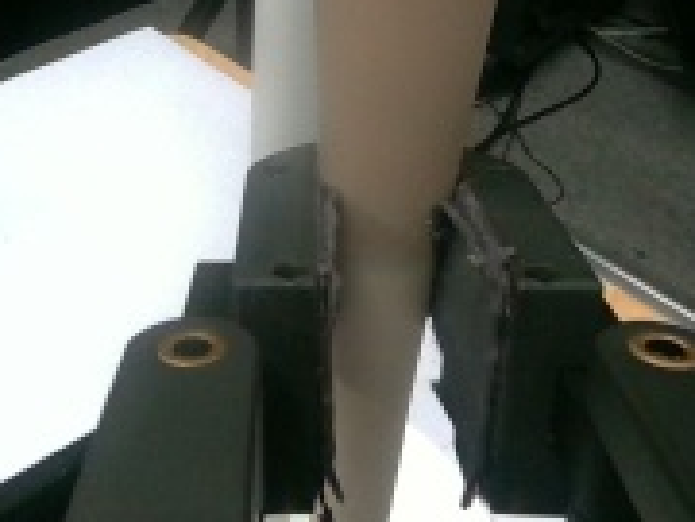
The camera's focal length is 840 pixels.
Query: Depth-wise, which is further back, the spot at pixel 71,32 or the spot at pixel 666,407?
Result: the spot at pixel 71,32
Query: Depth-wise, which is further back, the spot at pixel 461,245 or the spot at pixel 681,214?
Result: the spot at pixel 681,214
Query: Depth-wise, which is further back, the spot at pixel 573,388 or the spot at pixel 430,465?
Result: the spot at pixel 430,465
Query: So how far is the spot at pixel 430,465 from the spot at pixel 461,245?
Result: 13.1 inches
